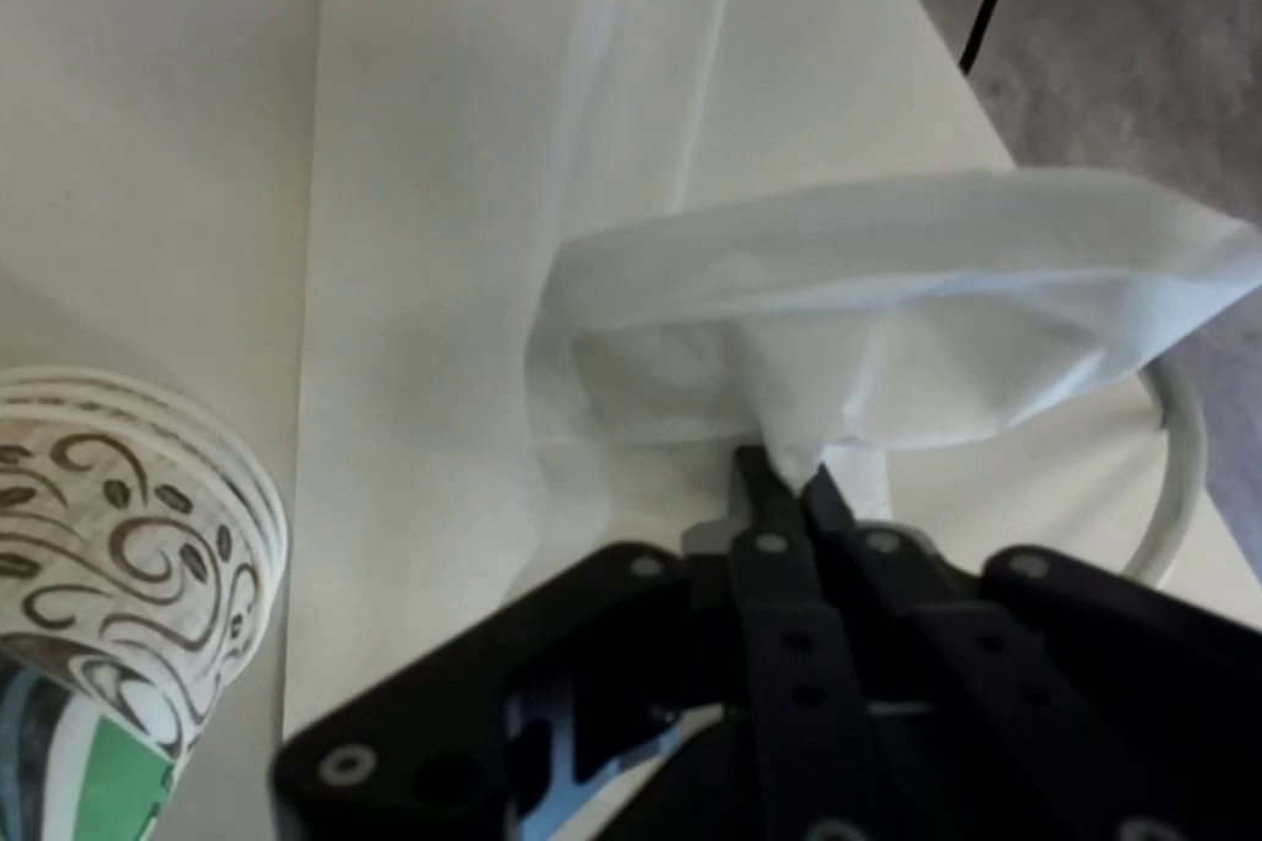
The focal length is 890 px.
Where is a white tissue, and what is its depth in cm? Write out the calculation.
Location: (860, 320)
Edge pixels: (851, 184), (902, 448)
Apparent span = sqrt((902 - 851)^2 + (448 - 184)^2) = 269 px
Actual span ≈ 4.9 cm
Depth = focal length * actual span / apparent span = 890 * 4.9 / 269 = 16.2 cm
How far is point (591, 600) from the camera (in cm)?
11.2
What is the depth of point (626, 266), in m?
0.156
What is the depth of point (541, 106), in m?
0.194
